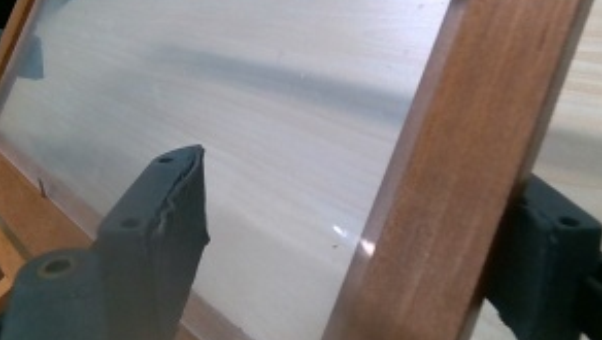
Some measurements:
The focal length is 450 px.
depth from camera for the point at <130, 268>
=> It's 72 mm away.
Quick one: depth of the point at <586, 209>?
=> Close to 151 mm.
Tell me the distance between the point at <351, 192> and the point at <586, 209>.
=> Close to 83 mm.
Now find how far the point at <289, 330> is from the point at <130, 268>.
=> Close to 95 mm.
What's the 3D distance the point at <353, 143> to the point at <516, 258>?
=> Just about 131 mm.
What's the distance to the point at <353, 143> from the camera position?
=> Approximately 205 mm.
